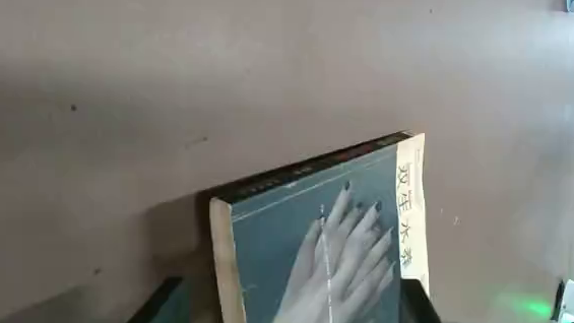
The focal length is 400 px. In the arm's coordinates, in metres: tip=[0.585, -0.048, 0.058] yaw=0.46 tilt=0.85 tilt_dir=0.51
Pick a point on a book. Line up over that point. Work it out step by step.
Book: pixel (316, 237)
Spot straight below the gripper: (249, 268)
Offset right in the image ≈ 0.051 m
Offset up in the image ≈ 0.003 m
Image right, in the arm's axes = (cos(yaw), sin(yaw)) = (cos(0.46), sin(0.46)) = (0.896, 0.444)
Image up, in the arm's axes = (-sin(yaw), cos(yaw)) = (-0.444, 0.896)
Move = offset right × image right + offset up × image up = 0.051 × (0.896, 0.444) + 0.003 × (-0.444, 0.896) = (0.044, 0.025) m
Target = tip + move = (0.585, -0.048) + (0.044, 0.025) = (0.629, -0.023) m
Length of the move = √(0.044² + 0.025²) = 0.051 m
Lined up before the move (within 0.02 m)? 0.051 ≥ 0.02, so no
